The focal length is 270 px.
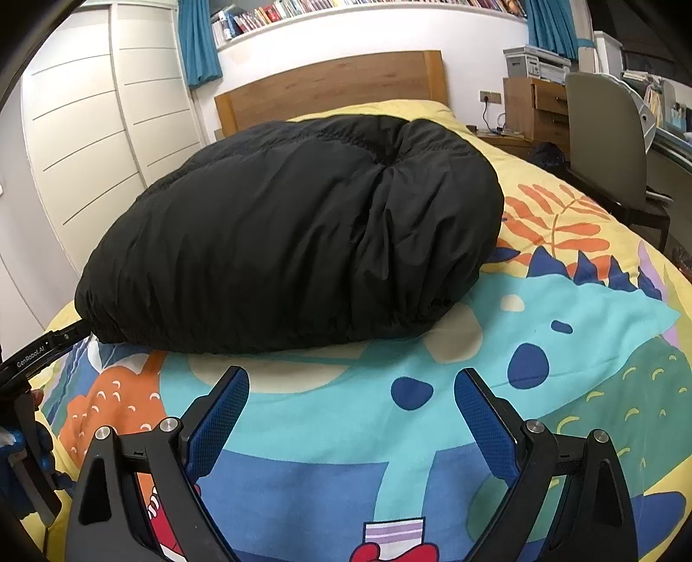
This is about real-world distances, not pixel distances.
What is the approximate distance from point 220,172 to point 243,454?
22.1 cm

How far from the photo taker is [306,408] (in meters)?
0.18

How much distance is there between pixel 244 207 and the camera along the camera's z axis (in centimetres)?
17.0

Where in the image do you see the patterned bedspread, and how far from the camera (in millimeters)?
(562, 346), 161 millimeters

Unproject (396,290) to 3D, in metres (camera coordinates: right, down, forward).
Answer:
(0.029, -0.003, 0.168)

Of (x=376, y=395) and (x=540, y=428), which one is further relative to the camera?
(x=376, y=395)

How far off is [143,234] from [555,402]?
0.36 m

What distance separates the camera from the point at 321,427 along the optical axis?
0.17 meters

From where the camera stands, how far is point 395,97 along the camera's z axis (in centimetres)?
138.1

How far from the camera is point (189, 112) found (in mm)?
1336

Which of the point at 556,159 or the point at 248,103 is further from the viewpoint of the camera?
the point at 248,103

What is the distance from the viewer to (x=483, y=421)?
0.08 meters

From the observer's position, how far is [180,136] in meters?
1.31

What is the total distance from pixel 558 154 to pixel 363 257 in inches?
68.46

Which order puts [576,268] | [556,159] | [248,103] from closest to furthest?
[576,268], [556,159], [248,103]

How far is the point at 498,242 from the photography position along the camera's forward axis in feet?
0.92

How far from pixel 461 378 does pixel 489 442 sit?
0.04 m

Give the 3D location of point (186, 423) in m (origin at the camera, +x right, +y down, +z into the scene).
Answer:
(-0.054, 0.042, 0.067)
